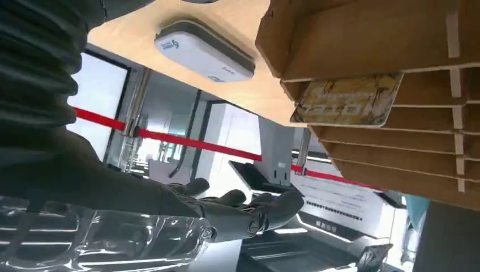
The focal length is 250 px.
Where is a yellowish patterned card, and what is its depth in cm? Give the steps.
Pixel: (345, 101)
Endpoints: (297, 105), (394, 99)
Size in pixels = √((394 - 297)² + (105 - 99)²) = 97 px
Physical size ≈ 4.8 cm
Depth = focal length · physical size / size in pixels = 250 · 4.8 / 97 = 12.4 cm
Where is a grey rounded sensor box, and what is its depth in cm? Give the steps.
Pixel: (204, 51)
Endpoints: (164, 28), (247, 78)
Size in pixels = √((247 - 164)² + (78 - 28)²) = 97 px
Physical size ≈ 12.6 cm
Depth = focal length · physical size / size in pixels = 250 · 12.6 / 97 = 32.5 cm
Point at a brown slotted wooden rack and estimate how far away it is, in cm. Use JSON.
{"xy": [390, 40], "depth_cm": 12.2}
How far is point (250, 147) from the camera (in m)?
3.857
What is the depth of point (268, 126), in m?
1.590
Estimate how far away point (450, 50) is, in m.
0.100
